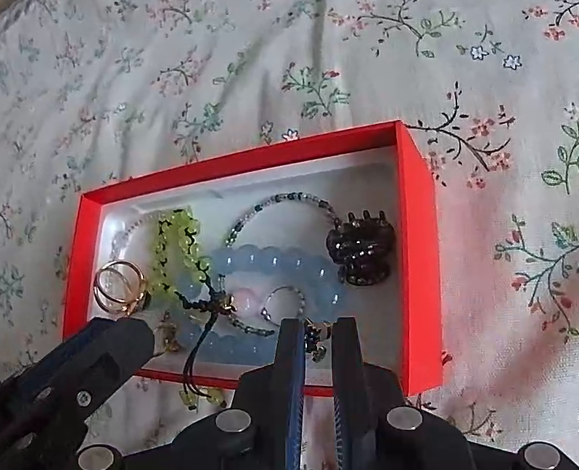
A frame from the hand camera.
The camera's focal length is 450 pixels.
nearer the camera? the spot at pixel (x=546, y=420) or the spot at pixel (x=268, y=167)
Should be the spot at pixel (x=546, y=420).
How far is the spot at pixel (x=72, y=254) from me, looking through this camera?
It's 8.8 inches away.
The spot at pixel (x=1, y=248) or the spot at pixel (x=574, y=186): which one is nearer the camera?
That would be the spot at pixel (x=574, y=186).
What's the distance between the spot at pixel (x=1, y=248) and the spot at pixel (x=72, y=254)?
Around 7.8 inches.
What's the depth of the spot at pixel (x=179, y=174) in this frame?
Roughly 8.0 inches from the viewpoint.
What depth does the camera see the spot at pixel (x=20, y=281) at?
12.7 inches.
